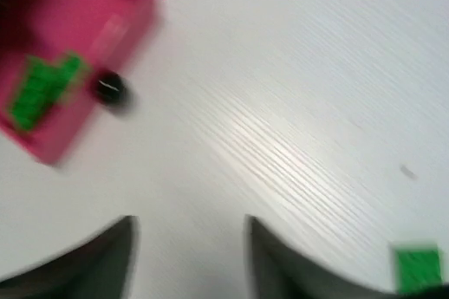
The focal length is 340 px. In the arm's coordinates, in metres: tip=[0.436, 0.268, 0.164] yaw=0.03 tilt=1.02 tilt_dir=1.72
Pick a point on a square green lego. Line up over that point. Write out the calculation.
Square green lego: pixel (417, 261)
Where the gripper would land: (227, 225)
Gap right in the image ~ 0.146 m
Gap up in the image ~ -0.026 m
Image right, in the arm's axes = (cos(yaw), sin(yaw)) = (cos(0.03), sin(0.03)) = (1.000, 0.030)
Image up, in the arm's axes = (-sin(yaw), cos(yaw)) = (-0.030, 1.000)
Move = gap right * image right + gap up * image up = 0.146 * (1.000, 0.030) + (-0.026) * (-0.030, 1.000) = (0.147, -0.022) m
New position = tip + move = (0.436, 0.268) + (0.147, -0.022) = (0.583, 0.246) m
Distance to move = sqrt(0.147**2 + (-0.022)**2) = 0.149 m
Lined up before moving (within 0.02 m)? 0.149 >= 0.02, so no
